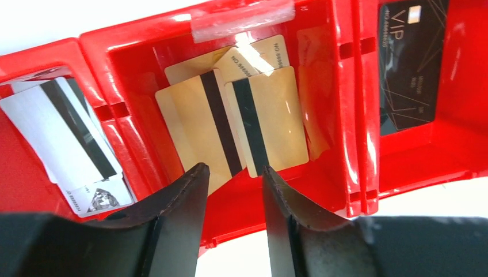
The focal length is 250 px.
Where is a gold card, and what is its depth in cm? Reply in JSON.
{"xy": [197, 66], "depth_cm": 18.3}
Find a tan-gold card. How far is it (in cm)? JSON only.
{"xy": [263, 94], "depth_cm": 19.5}
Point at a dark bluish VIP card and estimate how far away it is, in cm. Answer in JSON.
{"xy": [412, 18], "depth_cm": 18.1}
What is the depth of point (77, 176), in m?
0.21
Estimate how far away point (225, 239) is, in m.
0.20
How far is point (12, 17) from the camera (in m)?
0.17
